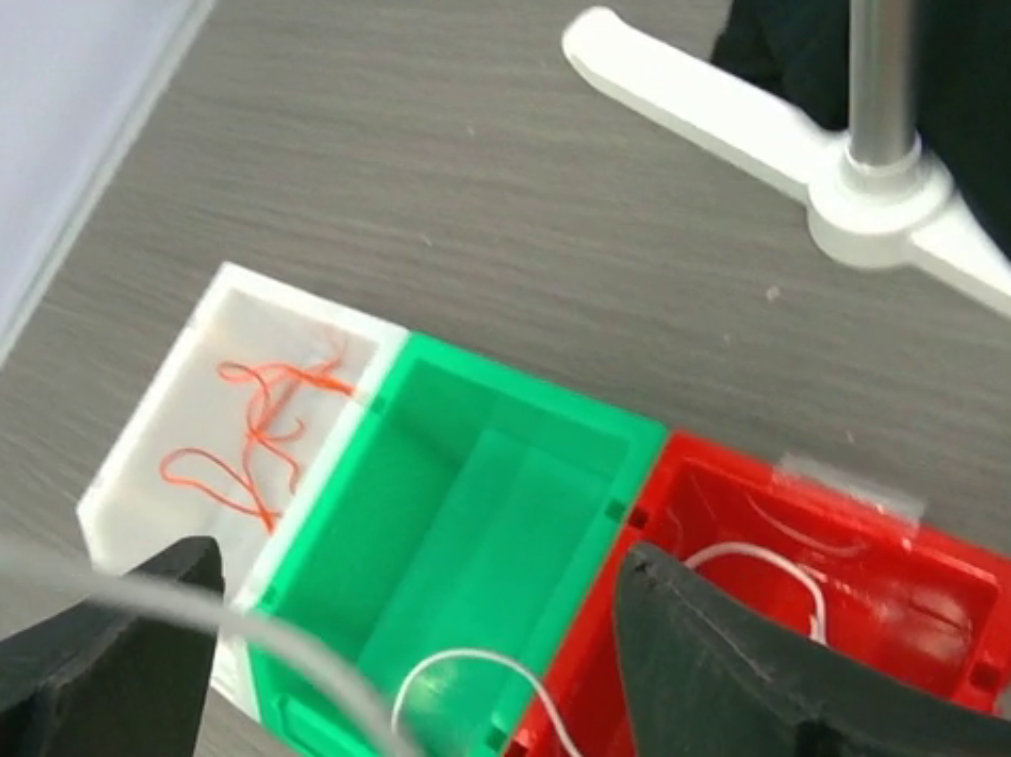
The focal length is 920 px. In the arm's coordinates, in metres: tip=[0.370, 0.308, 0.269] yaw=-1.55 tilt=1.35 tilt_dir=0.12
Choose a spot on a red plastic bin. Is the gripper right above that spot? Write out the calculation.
Red plastic bin: pixel (933, 602)
Going straight down, the gripper lands at: (695, 754)
Gap right in the picture ≈ 0.091 m
Gap up in the picture ≈ 0.039 m
Picture right, in the arm's axes = (cos(yaw), sin(yaw)) = (cos(-1.55), sin(-1.55)) = (0.021, -1.000)
Picture up, in the arm's axes = (-sin(yaw), cos(yaw)) = (1.000, 0.021)
Move = gap right · picture right + gap up · picture up = 0.091 · (0.021, -1.000) + 0.039 · (1.000, 0.021) = (0.041, -0.090) m
Goal = tip + move = (0.370, 0.308) + (0.041, -0.090) = (0.411, 0.218) m
Length of the move = √(0.041² + (-0.090)²) = 0.099 m
Lined up (within 0.02 m)? 0.099 ≥ 0.02, so no
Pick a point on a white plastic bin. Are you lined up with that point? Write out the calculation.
White plastic bin: pixel (269, 326)
Going straight down, the gripper lands at: (695, 754)
Gap right in the picture ≈ -0.170 m
Gap up in the picture ≈ 0.207 m
Picture right, in the arm's axes = (cos(yaw), sin(yaw)) = (cos(-1.55), sin(-1.55)) = (0.021, -1.000)
Picture up, in the arm's axes = (-sin(yaw), cos(yaw)) = (1.000, 0.021)
Move = gap right · picture right + gap up · picture up = -0.170 · (0.021, -1.000) + 0.207 · (1.000, 0.021) = (0.203, 0.174) m
Goal = tip + move = (0.370, 0.308) + (0.203, 0.174) = (0.573, 0.482) m
Length of the move = √(0.203² + 0.174²) = 0.267 m
Lined up (within 0.02 m)? 0.267 ≥ 0.02, so no
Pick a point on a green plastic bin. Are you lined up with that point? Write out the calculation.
Green plastic bin: pixel (450, 549)
Going straight down, the gripper lands at: (695, 754)
Gap right in the picture ≈ -0.099 m
Gap up in the picture ≈ 0.098 m
Picture right, in the arm's axes = (cos(yaw), sin(yaw)) = (cos(-1.55), sin(-1.55)) = (0.021, -1.000)
Picture up, in the arm's axes = (-sin(yaw), cos(yaw)) = (1.000, 0.021)
Move = gap right · picture right + gap up · picture up = -0.099 · (0.021, -1.000) + 0.098 · (1.000, 0.021) = (0.096, 0.101) m
Goal = tip + move = (0.370, 0.308) + (0.096, 0.101) = (0.466, 0.409) m
Length of the move = √(0.096² + 0.101²) = 0.139 m
Lined up (within 0.02 m)? 0.139 ≥ 0.02, so no
